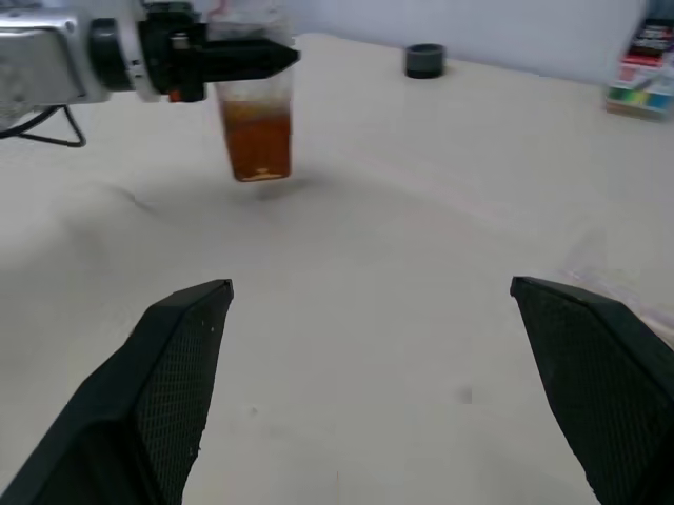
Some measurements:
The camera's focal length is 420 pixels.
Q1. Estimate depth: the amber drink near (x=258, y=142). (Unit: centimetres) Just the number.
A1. 36.6

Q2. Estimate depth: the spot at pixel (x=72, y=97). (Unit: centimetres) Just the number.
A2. 29.9

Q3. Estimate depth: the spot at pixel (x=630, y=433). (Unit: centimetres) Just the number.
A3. 6.2

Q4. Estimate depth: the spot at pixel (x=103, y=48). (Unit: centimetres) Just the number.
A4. 28.8

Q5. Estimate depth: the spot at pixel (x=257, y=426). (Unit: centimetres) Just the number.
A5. 21.2

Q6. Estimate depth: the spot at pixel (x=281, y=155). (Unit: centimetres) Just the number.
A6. 38.0

